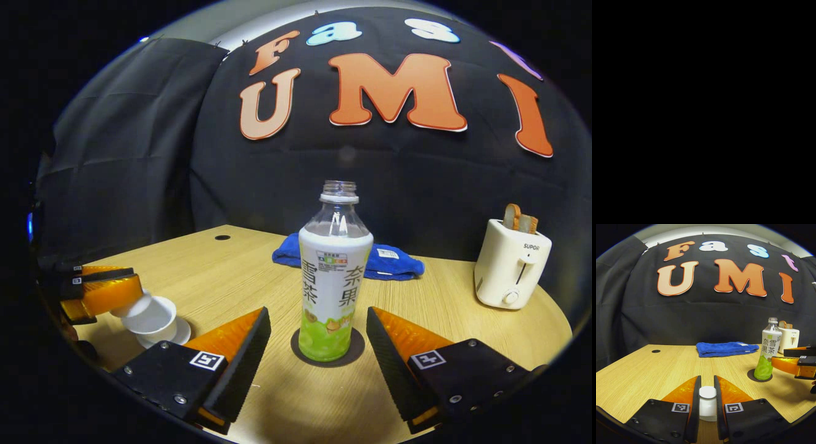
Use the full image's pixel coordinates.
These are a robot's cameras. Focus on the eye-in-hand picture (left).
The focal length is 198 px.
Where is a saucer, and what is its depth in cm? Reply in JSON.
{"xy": [182, 336], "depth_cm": 16.4}
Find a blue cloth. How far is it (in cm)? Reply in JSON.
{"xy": [391, 262], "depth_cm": 38.2}
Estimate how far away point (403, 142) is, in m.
0.398
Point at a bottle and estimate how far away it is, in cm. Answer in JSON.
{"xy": [334, 277], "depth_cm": 12.7}
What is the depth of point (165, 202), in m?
0.721
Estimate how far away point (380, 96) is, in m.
0.378
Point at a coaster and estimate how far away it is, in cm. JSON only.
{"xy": [357, 351], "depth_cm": 18.4}
